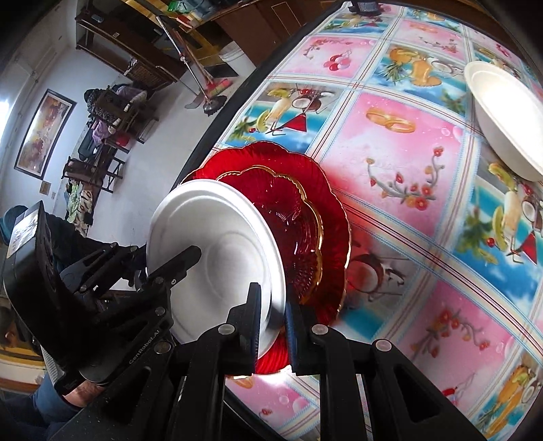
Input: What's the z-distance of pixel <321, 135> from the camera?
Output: In this image, the depth of pixel <321, 135> is roughly 19.6 cm.
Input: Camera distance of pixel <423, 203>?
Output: Pixel <423, 203> has a depth from the camera of 13.7 cm.
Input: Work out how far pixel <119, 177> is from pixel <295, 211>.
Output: A straight line from pixel <119, 177> to pixel <295, 211> would be 327.3 cm long.
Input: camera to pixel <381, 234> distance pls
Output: Along the camera's viewing axis, pixel <381, 234> is 15.1 cm out.
